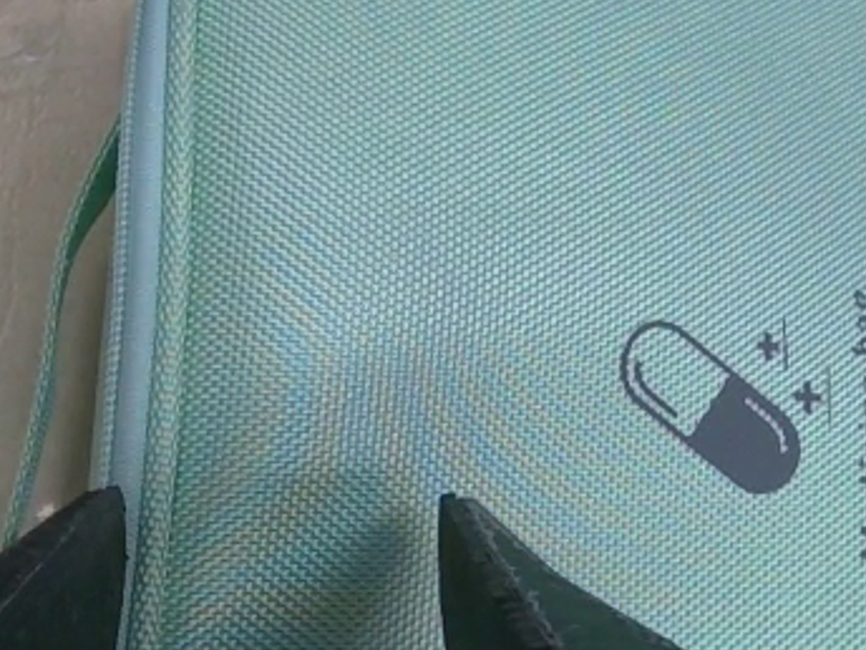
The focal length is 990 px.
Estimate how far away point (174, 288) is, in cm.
15.6
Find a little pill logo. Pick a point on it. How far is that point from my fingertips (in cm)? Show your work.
Where the fingertips would meet: at (279, 515), depth: about 14.8 cm
Little pill logo: at (711, 409), depth: about 17.5 cm
Forward = object depth - fingertip depth = 17.5 - 14.8 = 2.7 cm
Right of the fingertips: about 7.5 cm
Down from the fingertips: about -1.4 cm
Total distance = sqrt(forward^2 + right^2 + down^2) = sqrt(2.7^2 + 7.5^2 + (-1.4)^2) = 8.1 cm
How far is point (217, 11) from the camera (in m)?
0.17
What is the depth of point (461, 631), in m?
0.12
